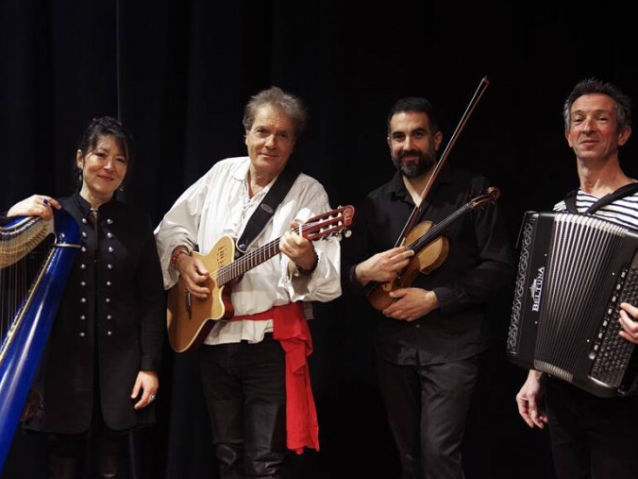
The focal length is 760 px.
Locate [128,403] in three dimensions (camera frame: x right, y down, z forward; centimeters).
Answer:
(-61, 53, 245)

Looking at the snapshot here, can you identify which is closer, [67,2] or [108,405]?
[108,405]

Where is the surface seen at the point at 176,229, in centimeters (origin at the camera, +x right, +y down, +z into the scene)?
(-53, -4, 284)

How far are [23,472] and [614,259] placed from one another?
2445 millimetres

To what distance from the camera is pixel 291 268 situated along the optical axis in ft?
8.32

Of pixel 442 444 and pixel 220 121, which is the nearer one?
pixel 442 444

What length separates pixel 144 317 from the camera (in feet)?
8.47

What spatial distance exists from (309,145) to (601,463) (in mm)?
1802

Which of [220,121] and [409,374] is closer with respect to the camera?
[409,374]

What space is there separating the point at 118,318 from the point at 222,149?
43.6 inches

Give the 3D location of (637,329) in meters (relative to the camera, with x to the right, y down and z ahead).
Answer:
(0.82, 0.23, 1.97)

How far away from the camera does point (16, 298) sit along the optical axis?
2.31 metres

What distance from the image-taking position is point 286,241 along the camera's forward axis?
2440 mm

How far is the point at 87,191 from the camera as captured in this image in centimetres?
260

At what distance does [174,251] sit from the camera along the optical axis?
111 inches

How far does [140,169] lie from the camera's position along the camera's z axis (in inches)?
130

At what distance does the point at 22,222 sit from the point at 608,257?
1651 mm

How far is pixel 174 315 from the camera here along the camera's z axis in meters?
2.86

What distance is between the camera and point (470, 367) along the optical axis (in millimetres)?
2604

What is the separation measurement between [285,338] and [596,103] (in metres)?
1.26

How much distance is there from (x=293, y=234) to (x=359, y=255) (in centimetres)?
44
